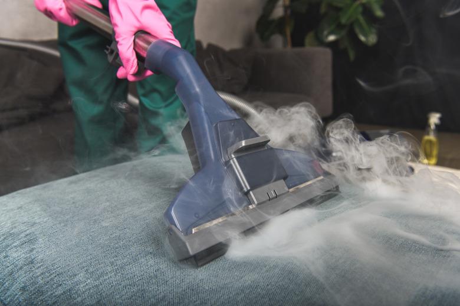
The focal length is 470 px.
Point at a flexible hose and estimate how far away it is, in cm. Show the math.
Location: (238, 103)
Endpoints: (217, 92), (258, 115)
Apparent span = sqrt((258 - 217)**2 + (115 - 92)**2) = 47 px
Real span ~ 12.4 cm
Depth = focal length * real span / apparent span = 470 * 12.4 / 47 = 124.0 cm
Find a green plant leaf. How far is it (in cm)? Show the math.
Location: (328, 27)
Endpoints: (322, 42), (334, 11)
Apparent span = sqrt((334 - 322)**2 + (42 - 11)**2) = 33 px
Real span ~ 17.4 cm
Depth = focal length * real span / apparent span = 470 * 17.4 / 33 = 247.8 cm
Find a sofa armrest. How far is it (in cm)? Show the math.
Location: (295, 74)
Endpoints: (253, 63), (331, 84)
Apparent span = sqrt((331 - 253)**2 + (84 - 63)**2) = 81 px
Real span ~ 38.2 cm
Depth = focal length * real span / apparent span = 470 * 38.2 / 81 = 221.7 cm
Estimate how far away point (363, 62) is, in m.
2.748
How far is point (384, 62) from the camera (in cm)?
265.9
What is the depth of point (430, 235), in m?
0.881
